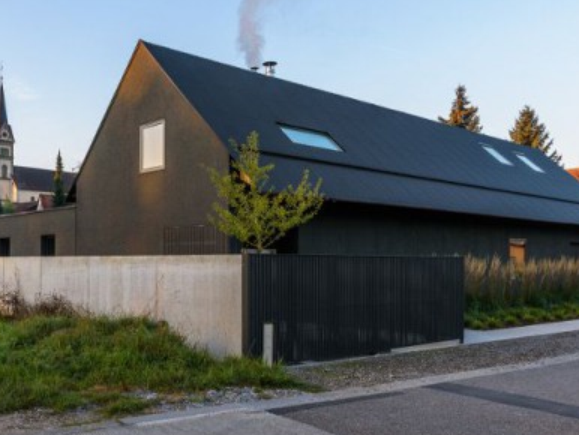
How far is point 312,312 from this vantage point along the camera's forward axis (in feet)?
27.6

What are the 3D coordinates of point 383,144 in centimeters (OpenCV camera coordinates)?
(263, -206, 1686)

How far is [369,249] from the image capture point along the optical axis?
1396 cm

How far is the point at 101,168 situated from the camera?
15.8 m

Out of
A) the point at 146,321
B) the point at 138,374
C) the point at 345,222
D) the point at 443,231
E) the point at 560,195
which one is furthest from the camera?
the point at 560,195

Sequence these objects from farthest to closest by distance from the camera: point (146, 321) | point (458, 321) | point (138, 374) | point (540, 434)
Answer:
point (458, 321) > point (146, 321) > point (138, 374) > point (540, 434)

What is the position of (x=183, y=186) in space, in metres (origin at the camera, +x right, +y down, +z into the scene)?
(-2.47, -0.71, 13.11)

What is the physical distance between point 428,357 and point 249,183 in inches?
175

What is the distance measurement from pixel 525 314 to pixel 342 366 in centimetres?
826

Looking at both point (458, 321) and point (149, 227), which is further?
point (149, 227)

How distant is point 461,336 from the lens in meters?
11.0

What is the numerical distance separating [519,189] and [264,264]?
48.7ft

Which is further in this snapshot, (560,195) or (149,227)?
(560,195)

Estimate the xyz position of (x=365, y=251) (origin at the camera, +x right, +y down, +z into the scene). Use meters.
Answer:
(1.77, 0.82, 13.81)

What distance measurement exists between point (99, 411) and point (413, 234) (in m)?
11.2

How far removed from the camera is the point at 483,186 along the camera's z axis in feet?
60.3

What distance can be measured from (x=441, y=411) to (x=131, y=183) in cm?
1089

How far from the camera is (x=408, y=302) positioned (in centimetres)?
999

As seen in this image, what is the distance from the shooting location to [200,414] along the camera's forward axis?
18.0 ft

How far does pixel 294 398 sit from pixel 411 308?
169 inches

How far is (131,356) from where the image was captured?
23.4 feet

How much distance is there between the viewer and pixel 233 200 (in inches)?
374

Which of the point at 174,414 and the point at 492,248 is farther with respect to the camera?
the point at 492,248
